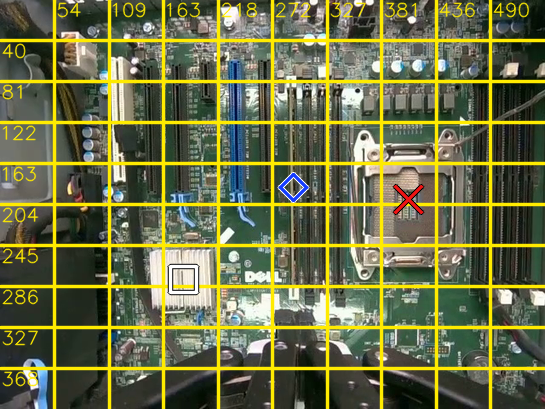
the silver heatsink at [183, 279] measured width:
4.6 cm
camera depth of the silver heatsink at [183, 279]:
23.5 cm
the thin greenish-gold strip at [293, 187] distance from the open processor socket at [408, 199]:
7.9 cm
